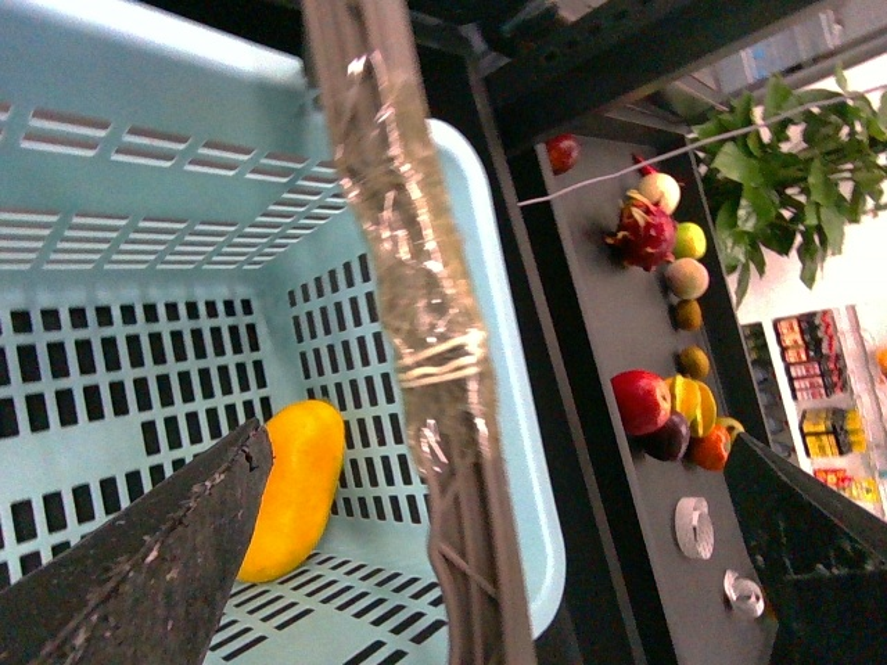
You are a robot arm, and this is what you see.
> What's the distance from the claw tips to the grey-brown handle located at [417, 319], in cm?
I estimate 2.9 centimeters.
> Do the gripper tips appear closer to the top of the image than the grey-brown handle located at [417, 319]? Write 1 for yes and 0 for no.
0.
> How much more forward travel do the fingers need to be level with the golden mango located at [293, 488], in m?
Approx. 0.166 meters.
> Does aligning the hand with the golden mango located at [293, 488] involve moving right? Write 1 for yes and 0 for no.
0
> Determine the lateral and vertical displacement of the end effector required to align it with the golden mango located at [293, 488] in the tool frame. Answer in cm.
Move 10.4 centimeters to the left and 18.5 centimeters down.
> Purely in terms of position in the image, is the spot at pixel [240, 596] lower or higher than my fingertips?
In the image, the spot at pixel [240, 596] appears lower than the fingertips.
